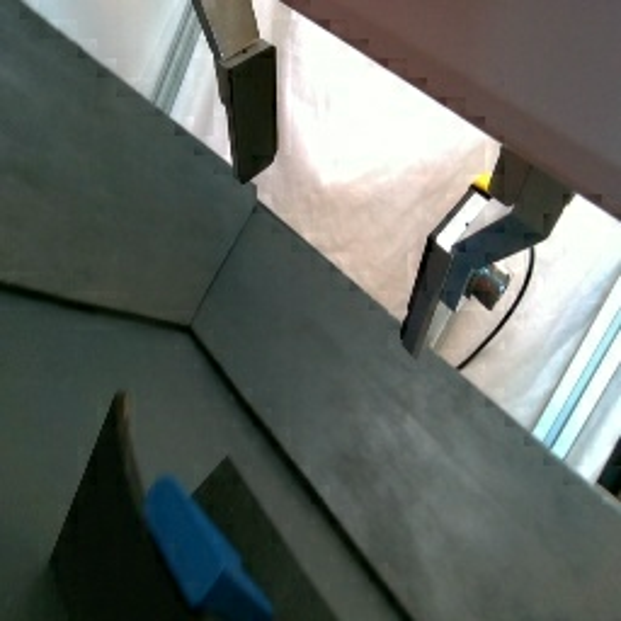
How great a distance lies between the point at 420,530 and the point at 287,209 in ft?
1.523

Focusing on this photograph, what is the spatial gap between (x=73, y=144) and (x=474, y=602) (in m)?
0.484

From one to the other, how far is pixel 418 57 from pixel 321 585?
0.285 meters

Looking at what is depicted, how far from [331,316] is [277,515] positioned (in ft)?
0.704

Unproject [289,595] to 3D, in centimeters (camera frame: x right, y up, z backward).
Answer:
(-0.8, -12.2, -21.7)

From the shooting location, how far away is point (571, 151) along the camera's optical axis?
0.062 meters

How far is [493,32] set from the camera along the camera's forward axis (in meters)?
0.065

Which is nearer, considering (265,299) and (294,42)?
(265,299)

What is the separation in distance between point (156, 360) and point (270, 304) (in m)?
0.159

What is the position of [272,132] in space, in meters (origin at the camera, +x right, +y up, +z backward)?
(-0.013, 0.056, -0.156)

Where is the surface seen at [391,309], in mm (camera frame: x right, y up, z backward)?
(136, 4, -585)

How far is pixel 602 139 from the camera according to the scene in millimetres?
59

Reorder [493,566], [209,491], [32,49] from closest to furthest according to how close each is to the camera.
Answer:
[209,491] → [493,566] → [32,49]

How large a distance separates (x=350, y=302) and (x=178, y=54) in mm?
705

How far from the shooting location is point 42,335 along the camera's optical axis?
304mm

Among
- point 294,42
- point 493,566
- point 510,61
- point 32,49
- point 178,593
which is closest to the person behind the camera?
point 510,61

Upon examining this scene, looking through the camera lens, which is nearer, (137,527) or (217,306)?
(137,527)

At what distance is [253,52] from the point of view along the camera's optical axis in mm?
138

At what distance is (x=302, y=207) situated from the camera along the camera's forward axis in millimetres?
670

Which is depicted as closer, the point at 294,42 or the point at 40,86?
the point at 40,86

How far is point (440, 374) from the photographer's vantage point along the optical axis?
43.6cm

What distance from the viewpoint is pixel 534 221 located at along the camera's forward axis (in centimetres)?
8.7

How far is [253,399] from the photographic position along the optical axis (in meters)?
0.416
